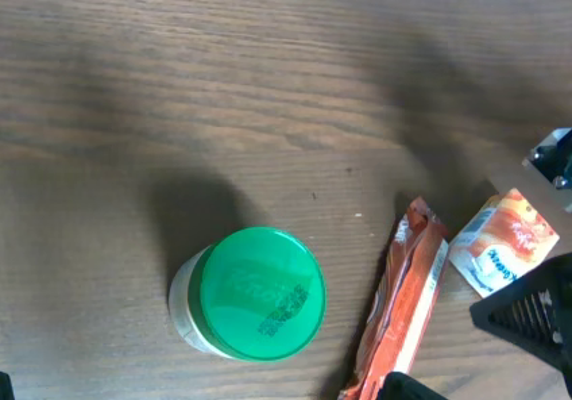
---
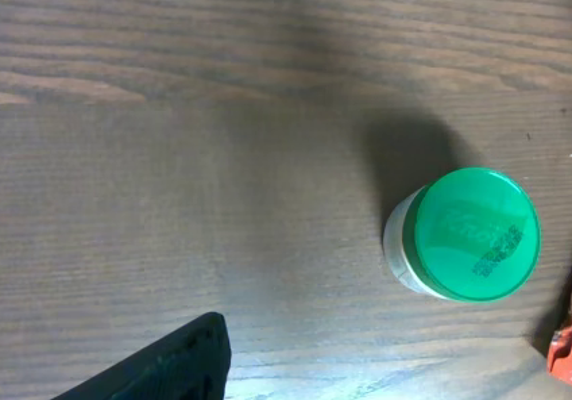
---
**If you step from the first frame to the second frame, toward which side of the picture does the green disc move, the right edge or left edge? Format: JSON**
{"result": "right edge"}

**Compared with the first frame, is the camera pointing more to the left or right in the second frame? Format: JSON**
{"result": "left"}

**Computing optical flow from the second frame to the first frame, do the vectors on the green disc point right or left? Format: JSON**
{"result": "left"}

